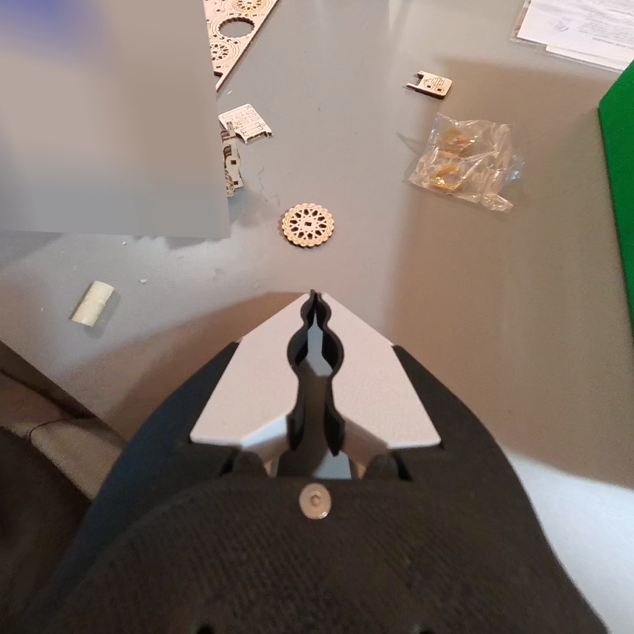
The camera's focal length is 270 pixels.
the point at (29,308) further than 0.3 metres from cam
No.
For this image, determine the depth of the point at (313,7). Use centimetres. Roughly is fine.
26
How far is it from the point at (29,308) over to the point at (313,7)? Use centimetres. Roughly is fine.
36
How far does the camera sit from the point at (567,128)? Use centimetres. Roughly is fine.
21
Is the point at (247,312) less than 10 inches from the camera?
Yes.
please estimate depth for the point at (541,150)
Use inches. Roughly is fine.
8
